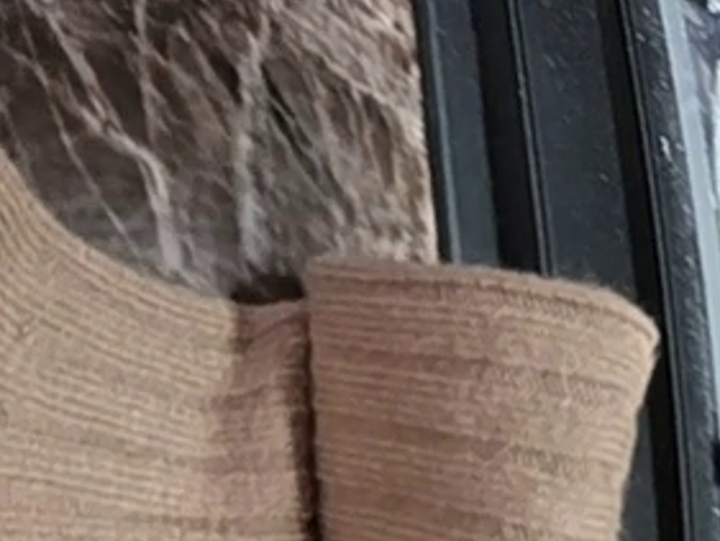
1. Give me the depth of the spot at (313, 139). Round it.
4 inches.
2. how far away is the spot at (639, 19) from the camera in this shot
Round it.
6 inches.
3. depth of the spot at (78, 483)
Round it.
3 inches.
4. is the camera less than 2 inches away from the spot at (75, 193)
No.
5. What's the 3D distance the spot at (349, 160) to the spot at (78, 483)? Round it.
2 inches.
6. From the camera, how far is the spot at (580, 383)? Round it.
3 inches.
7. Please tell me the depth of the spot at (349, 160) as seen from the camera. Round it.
4 inches.
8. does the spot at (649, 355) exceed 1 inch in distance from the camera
Yes.
